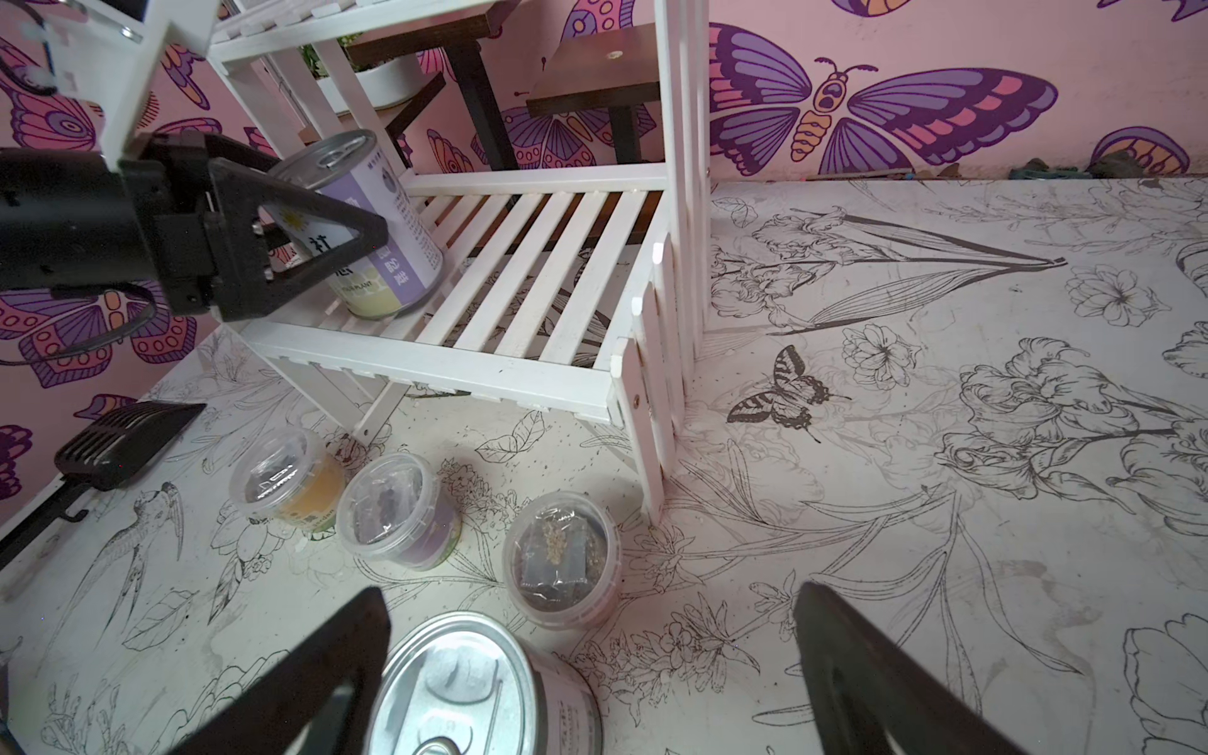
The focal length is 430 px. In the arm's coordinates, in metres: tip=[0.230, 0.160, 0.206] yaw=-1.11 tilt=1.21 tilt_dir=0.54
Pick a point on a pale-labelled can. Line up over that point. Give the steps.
Pale-labelled can: at (384, 260)
Going straight down, the gripper lands at: (673, 714)
Offset right in the image ≈ -0.136 m
Offset up in the image ≈ 0.192 m
Image right, in the arm's axes = (cos(yaw), sin(yaw)) = (cos(-1.11), sin(-1.11)) = (0.445, -0.896)
Image up, in the arm's axes = (-sin(yaw), cos(yaw)) = (0.896, 0.445)
Move = offset right * image right + offset up * image up = -0.136 * (0.445, -0.896) + 0.192 * (0.896, 0.445) = (0.112, 0.207) m
Target = tip + move = (0.230, 0.160) + (0.112, 0.207) = (0.342, 0.367) m
Distance to move = sqrt(0.112^2 + 0.207^2) = 0.235 m
Lined up to begin with (within 0.02 m)? 0.235 >= 0.02, so no
